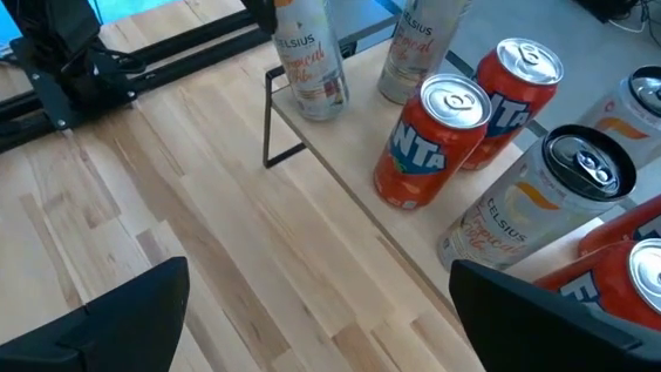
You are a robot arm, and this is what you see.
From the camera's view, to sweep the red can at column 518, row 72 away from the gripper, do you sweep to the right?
yes
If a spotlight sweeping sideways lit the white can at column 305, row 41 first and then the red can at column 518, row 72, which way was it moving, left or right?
right
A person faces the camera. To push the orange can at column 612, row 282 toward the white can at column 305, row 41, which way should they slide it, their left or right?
right
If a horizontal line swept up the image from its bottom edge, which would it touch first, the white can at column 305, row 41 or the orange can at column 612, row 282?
the orange can
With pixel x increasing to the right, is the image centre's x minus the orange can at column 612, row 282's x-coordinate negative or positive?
negative
